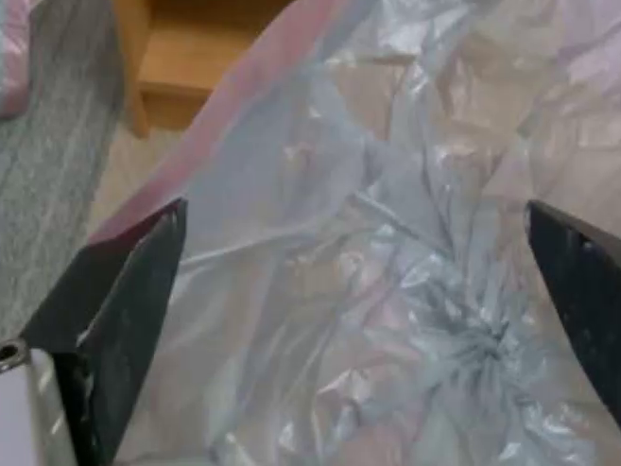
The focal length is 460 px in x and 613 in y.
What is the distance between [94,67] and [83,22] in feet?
0.26

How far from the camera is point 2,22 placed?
50.8 centimetres

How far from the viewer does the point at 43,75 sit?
59.9 centimetres

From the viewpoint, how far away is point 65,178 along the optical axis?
0.53 meters

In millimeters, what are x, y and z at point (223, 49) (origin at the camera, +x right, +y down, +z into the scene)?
(-107, -169, 563)

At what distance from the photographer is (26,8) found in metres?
0.51

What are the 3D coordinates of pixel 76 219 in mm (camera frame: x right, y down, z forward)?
(-259, -11, 511)

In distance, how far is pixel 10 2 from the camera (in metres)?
0.51

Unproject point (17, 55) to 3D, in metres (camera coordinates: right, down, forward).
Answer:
(-0.330, -0.151, 0.515)

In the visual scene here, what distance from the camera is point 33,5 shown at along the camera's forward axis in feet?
2.15

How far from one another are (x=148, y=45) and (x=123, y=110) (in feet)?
0.26

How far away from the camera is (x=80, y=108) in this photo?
1.907 ft

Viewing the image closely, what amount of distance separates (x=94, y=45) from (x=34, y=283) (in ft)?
0.93

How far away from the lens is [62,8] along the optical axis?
2.174ft

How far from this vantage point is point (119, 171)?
1.789ft
